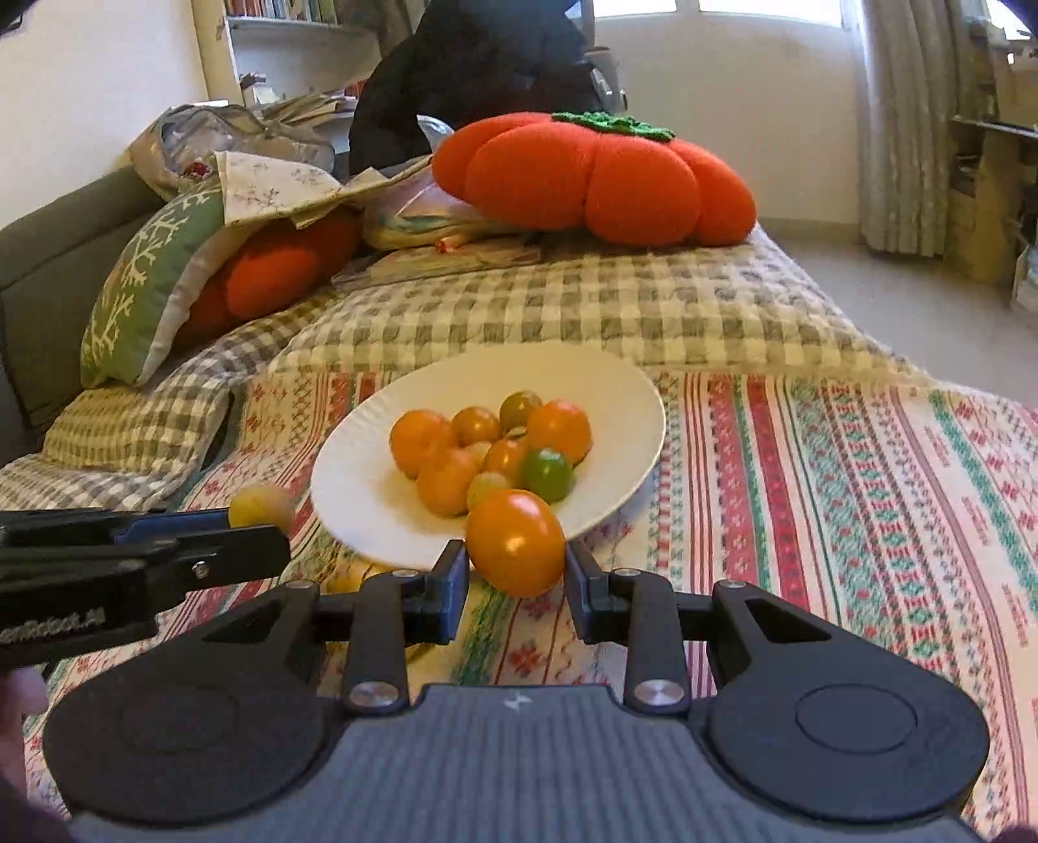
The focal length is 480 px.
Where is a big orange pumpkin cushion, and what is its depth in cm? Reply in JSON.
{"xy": [625, 179], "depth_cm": 38.1}
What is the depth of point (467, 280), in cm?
44.9
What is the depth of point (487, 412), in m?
0.307
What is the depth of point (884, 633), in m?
0.163
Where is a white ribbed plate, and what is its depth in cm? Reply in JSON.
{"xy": [365, 502], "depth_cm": 26.7}
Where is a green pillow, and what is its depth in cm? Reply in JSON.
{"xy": [163, 268], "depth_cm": 41.5}
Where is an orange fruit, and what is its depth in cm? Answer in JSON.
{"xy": [513, 537], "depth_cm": 14.0}
